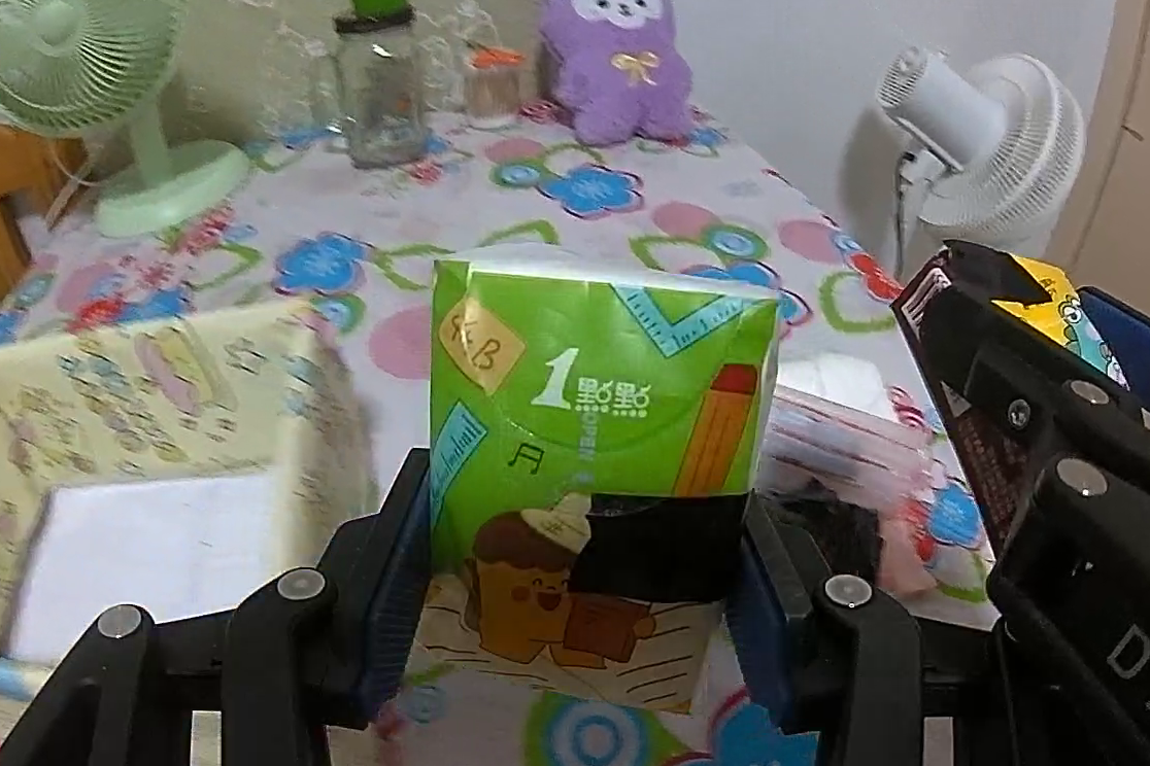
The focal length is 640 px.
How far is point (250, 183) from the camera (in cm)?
54.5
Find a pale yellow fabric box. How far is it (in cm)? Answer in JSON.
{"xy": [214, 392], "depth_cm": 23.4}
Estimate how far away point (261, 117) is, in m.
0.63
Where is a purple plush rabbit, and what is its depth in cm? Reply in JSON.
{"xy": [610, 26], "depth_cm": 56.5}
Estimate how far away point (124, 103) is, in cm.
39.9
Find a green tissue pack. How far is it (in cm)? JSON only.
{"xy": [599, 407], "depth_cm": 8.9}
